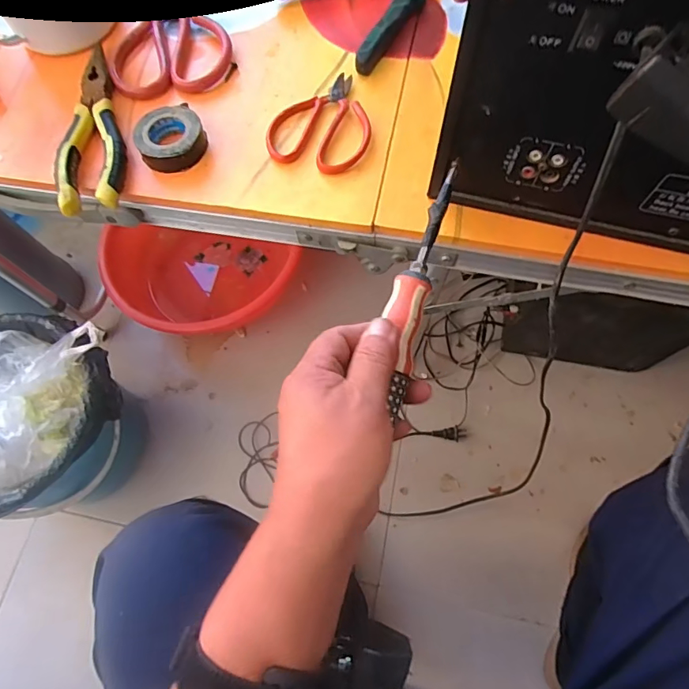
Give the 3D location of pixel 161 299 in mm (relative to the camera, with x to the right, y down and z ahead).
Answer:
(-360, -89, 907)

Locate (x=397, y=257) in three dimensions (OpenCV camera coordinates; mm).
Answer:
(42, -69, 366)

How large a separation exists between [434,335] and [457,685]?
55.8cm

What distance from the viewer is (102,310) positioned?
888 mm

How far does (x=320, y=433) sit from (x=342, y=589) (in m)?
0.090

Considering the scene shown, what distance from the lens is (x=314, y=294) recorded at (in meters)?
0.932

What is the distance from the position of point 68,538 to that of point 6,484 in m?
0.304

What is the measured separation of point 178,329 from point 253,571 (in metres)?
0.603

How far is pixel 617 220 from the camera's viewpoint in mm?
329

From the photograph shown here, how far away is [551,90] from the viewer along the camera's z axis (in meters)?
0.255

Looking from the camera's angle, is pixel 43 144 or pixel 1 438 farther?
pixel 1 438

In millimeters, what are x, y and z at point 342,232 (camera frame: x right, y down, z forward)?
(-2, -86, 356)

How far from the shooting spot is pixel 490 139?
0.972 feet

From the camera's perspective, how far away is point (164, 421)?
0.847 meters

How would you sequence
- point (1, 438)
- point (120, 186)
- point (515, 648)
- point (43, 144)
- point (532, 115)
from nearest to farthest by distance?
point (532, 115) → point (120, 186) → point (43, 144) → point (1, 438) → point (515, 648)

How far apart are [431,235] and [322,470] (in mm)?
169

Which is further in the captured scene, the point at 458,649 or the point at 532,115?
the point at 458,649

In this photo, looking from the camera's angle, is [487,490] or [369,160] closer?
[369,160]

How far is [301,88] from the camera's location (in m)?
0.404

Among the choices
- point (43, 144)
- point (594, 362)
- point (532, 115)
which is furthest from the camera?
point (594, 362)

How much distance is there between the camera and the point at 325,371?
26.9cm

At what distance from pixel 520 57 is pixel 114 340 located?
859mm

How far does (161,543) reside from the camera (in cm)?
35.5
